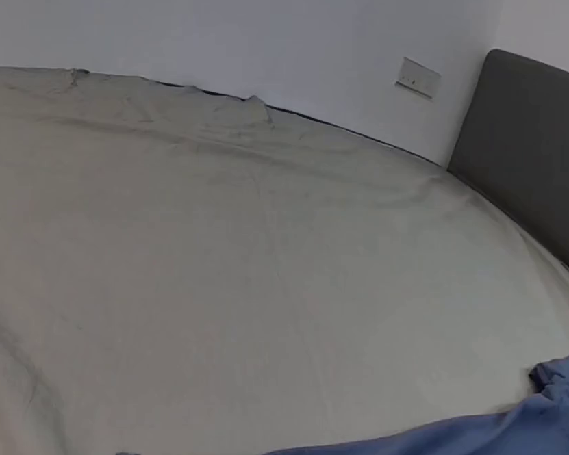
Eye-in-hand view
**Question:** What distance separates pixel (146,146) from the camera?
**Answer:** About 0.531m

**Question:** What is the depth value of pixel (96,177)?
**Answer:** About 0.392m

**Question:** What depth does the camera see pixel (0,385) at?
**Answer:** About 0.149m

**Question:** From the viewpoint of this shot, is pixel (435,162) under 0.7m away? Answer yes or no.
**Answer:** No

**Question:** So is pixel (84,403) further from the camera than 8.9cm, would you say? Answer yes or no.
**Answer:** Yes

